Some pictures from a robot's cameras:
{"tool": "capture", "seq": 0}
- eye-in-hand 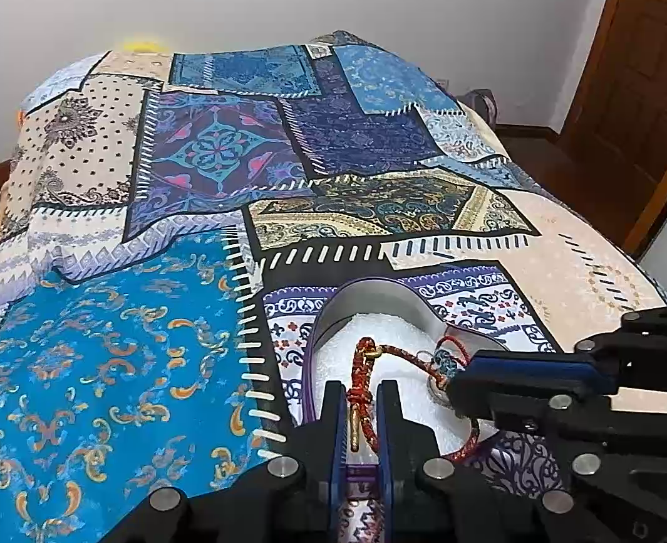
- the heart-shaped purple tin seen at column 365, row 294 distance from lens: 19.0 cm
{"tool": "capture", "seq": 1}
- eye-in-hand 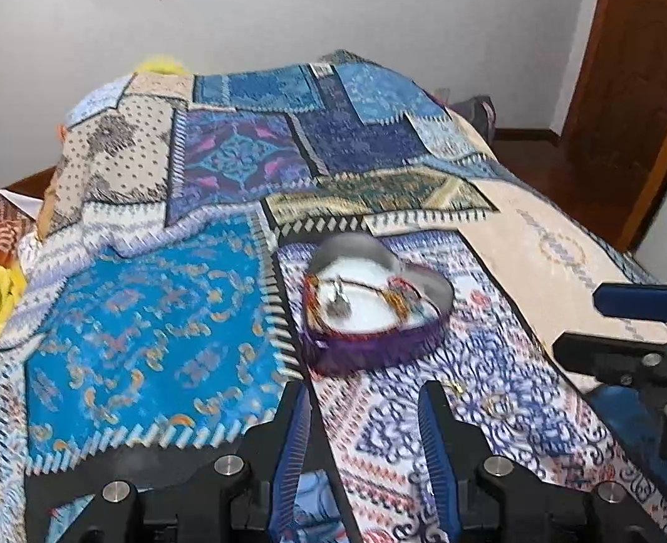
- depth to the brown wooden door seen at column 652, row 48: 109.5 cm
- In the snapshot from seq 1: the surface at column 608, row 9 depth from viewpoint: 124.5 cm
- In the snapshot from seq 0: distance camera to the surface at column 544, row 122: 188.3 cm
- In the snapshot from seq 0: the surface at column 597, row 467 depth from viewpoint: 6.4 cm
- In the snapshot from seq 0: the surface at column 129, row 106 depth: 43.9 cm
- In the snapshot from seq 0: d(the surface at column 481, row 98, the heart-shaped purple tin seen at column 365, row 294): 153.7 cm
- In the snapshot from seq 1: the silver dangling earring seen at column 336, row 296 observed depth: 24.0 cm
